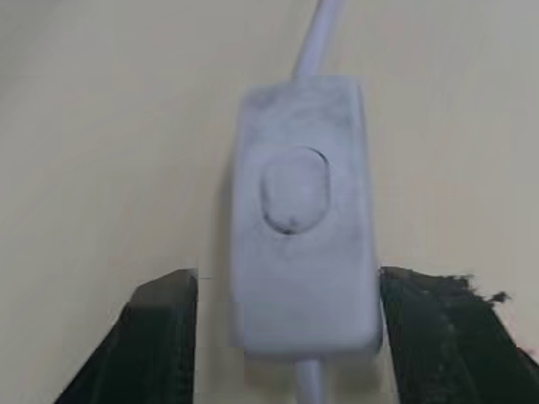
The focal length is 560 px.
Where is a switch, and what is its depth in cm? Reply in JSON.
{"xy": [302, 220], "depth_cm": 9.7}
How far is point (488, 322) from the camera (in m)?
0.074
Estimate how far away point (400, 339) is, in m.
0.088
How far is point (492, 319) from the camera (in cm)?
7.5
